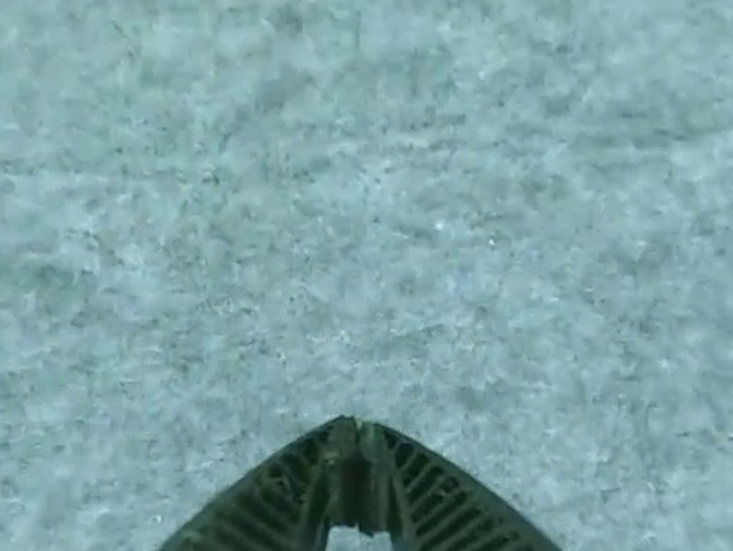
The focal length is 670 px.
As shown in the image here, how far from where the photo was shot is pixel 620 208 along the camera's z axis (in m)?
0.148

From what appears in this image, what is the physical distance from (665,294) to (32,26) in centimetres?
15.8

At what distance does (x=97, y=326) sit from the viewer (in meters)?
0.158

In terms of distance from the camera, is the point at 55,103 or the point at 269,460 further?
the point at 55,103

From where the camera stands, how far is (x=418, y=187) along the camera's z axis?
153 millimetres

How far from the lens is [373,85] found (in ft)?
0.513

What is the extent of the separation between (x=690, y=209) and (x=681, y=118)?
2.1cm

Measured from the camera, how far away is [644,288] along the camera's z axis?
0.145 meters

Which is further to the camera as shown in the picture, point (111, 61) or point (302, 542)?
point (111, 61)

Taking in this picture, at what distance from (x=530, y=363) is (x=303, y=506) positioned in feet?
0.218

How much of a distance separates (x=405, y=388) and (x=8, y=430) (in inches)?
3.58

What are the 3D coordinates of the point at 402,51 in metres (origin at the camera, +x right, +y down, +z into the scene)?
(0.008, -0.051, 0.156)

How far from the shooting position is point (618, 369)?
0.474 feet

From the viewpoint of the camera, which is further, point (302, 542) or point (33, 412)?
point (33, 412)

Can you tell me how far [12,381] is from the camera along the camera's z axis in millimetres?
159

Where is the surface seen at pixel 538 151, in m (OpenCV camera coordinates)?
(0.039, -0.028, 0.151)

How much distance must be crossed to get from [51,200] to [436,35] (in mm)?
96

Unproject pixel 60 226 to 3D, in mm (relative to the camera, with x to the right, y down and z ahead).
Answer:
(-70, -11, 161)

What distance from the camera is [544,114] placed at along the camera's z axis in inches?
5.96

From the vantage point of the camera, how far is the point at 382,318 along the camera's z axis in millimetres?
151
